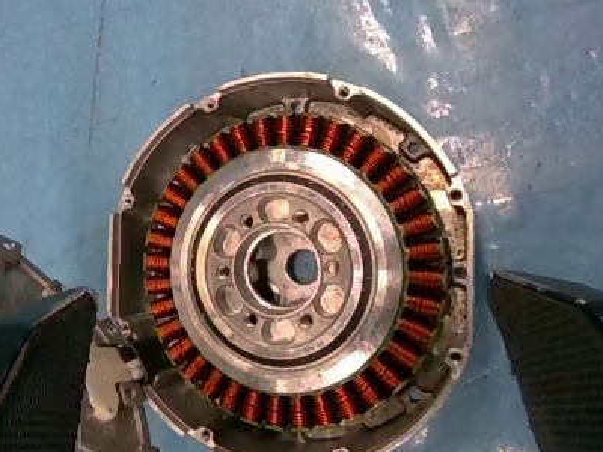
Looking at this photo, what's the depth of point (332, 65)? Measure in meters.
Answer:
About 0.163m.
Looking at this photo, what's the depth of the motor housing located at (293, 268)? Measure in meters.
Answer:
About 0.147m.
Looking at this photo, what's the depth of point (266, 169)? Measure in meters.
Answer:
About 0.142m.
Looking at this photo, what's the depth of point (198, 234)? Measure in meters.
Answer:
About 0.147m.
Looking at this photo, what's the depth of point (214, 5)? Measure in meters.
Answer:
About 0.172m.
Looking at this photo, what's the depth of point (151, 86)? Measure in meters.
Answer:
About 0.179m.
